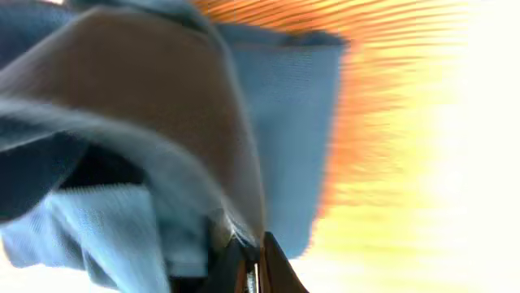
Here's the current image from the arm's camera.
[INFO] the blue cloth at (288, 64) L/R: Right
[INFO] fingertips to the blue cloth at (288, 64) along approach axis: 7.0cm
